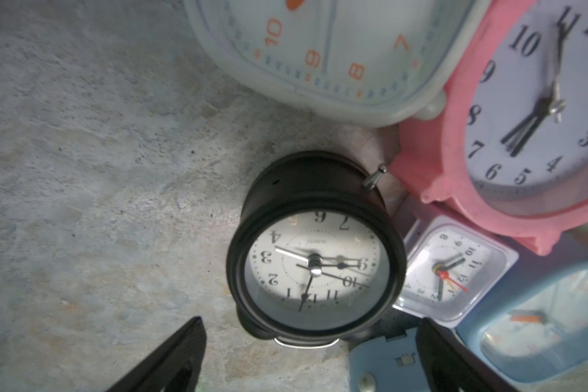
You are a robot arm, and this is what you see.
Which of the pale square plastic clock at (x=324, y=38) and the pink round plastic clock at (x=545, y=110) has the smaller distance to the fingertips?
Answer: The pale square plastic clock.
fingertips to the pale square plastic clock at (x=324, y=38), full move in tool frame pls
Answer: Right 0.005 m / up 0.101 m / forward 0.035 m.
